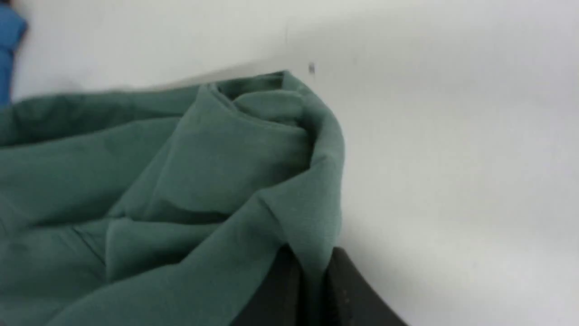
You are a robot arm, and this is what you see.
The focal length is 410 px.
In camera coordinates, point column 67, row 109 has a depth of 232 millimetres.
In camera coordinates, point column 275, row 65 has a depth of 202 millimetres.
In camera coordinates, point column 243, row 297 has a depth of 137 millimetres.
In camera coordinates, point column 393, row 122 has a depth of 162 millimetres.
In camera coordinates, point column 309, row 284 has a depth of 103 millimetres.
